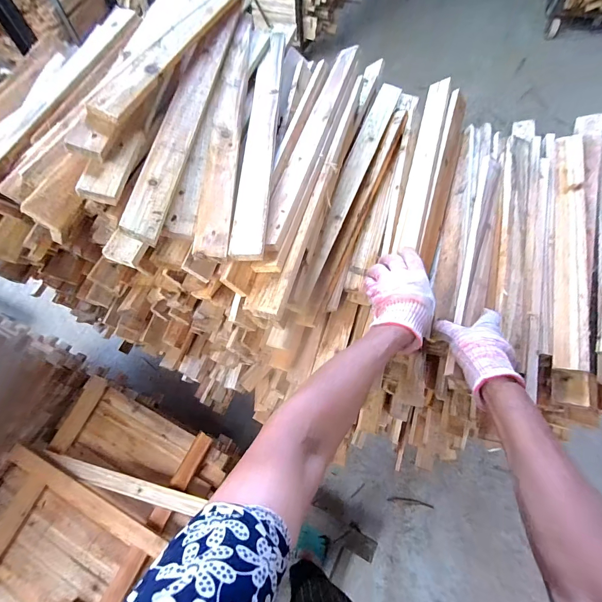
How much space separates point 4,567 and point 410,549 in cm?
123.0

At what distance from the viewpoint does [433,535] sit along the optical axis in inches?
48.66

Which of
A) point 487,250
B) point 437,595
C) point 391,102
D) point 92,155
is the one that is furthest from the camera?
point 437,595

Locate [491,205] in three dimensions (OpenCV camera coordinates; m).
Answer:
(0.355, -0.177, 0.636)

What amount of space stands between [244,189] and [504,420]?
0.430 m

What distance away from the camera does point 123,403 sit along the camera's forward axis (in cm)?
96.2

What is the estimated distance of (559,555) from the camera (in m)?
0.293

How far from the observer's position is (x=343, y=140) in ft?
1.927

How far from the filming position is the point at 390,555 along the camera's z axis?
45.34 inches

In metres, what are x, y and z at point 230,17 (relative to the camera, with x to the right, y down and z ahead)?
(-0.122, -0.482, 0.573)

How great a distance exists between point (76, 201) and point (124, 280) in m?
0.194

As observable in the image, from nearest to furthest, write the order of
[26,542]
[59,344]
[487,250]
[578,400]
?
[578,400] → [487,250] → [26,542] → [59,344]

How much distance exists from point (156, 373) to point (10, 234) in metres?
1.030

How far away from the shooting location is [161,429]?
0.917 meters

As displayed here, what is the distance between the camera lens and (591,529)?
292 mm

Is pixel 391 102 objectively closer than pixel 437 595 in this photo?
Yes

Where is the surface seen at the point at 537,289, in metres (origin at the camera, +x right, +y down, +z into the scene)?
(0.406, -0.017, 0.585)

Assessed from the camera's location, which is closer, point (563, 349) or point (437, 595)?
point (563, 349)

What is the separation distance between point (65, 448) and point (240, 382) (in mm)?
539

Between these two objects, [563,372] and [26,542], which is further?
[26,542]

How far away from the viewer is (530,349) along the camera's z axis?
0.550m

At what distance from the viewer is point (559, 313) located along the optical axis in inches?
21.63

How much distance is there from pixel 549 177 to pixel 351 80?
0.425 meters
